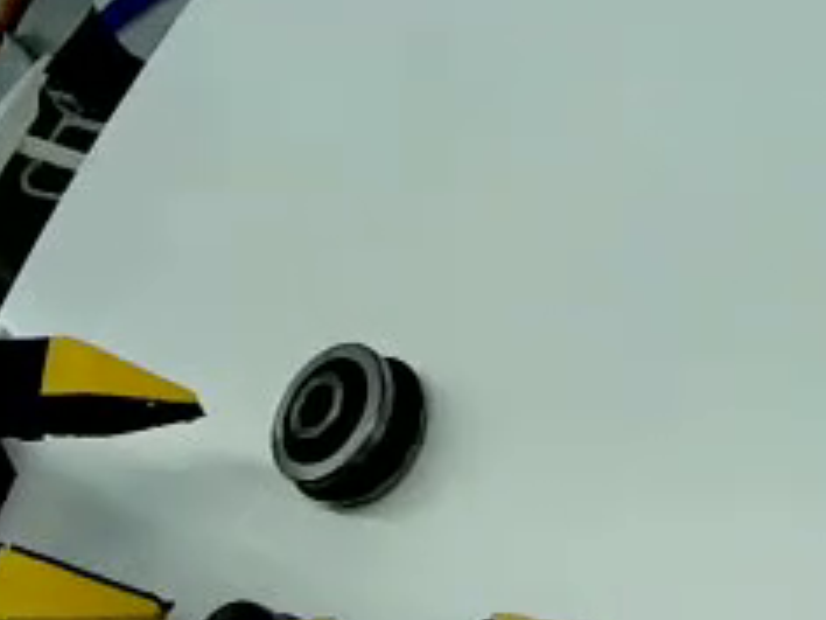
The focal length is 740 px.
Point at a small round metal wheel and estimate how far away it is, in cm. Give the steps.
Location: (355, 415)
Edges: (313, 499), (383, 358)
Size in the image = √((383 - 313)² + (499 - 358)²) = 157 px
True size ≈ 4.2 cm
Depth = focal length · true size / size in the image = 740 · 4.2 / 157 = 19.8 cm
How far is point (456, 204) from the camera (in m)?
0.24
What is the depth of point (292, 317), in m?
0.27
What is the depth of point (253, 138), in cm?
39.0
